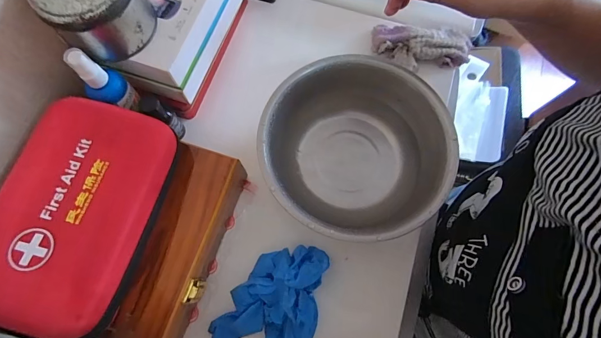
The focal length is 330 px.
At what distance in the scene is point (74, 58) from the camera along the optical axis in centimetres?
29.8

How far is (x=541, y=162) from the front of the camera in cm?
28.5

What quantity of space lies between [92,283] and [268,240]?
0.594 ft

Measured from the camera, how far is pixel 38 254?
26.6cm

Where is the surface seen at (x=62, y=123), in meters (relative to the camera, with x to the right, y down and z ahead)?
(-0.219, -0.042, 0.302)

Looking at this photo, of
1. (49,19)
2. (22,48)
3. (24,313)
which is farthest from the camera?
(22,48)

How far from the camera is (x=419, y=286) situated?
1.404ft

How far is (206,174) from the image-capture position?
1.134 ft

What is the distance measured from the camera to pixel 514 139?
1286 millimetres

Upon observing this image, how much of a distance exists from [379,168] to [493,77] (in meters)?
1.013

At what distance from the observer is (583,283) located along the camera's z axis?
20.6 cm

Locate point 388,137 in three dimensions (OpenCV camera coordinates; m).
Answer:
(0.111, -0.040, 0.413)

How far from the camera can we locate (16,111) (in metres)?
0.329

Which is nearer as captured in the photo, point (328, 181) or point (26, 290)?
point (26, 290)

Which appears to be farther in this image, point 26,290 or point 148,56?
point 148,56

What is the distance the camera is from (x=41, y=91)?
1.147 feet

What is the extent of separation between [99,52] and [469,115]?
1.167 metres

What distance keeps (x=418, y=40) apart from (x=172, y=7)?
12.19 inches

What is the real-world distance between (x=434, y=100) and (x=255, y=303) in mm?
291

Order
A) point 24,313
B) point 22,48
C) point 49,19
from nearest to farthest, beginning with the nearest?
point 24,313 → point 49,19 → point 22,48

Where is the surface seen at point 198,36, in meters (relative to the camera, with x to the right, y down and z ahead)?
(-0.113, -0.147, 0.363)

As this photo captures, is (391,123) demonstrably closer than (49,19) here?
No

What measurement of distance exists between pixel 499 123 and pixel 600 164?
1.037m
